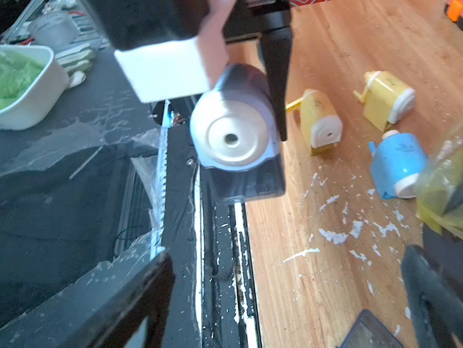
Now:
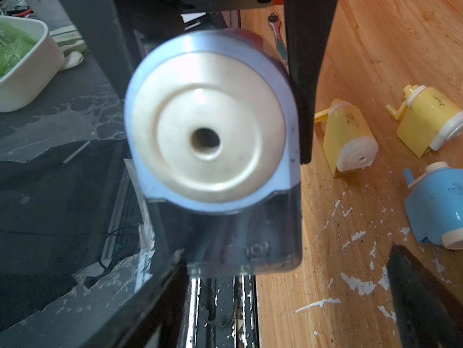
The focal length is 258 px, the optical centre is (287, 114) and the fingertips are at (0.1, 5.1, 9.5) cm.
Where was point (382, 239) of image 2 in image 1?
[353, 200]
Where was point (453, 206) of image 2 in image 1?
[400, 162]
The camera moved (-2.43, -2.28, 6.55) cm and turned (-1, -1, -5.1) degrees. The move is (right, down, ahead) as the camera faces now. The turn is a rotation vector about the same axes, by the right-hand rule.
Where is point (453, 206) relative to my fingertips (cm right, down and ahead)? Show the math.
In image 1: (400, 162)
Lens distortion: small
With the camera's turn undone = (400, 162) rotated by (1, 1, 5.1) degrees = (400, 168)
Parallax in x = 400 - 453 = -53 px
Pixels from centre = 400 - 287 = 113 px
Depth = (focal length * move right - pixels from centre * move ahead) / parallax = (258 * (-2.43) - 113 * 6.55) / (-53) = (-626.94 - 740.15) / (-53) = -1367.09 / (-53) = 25.8 cm
Right of the camera: about 16.6 cm
Down from the camera: about 8.6 cm
Offset = (right, down, depth) - fingertips = (16.6, 8.6, 25.8) - (0.1, 5.1, 9.5) = (16.5, 3.5, 16.3) cm
Between the fingers? no
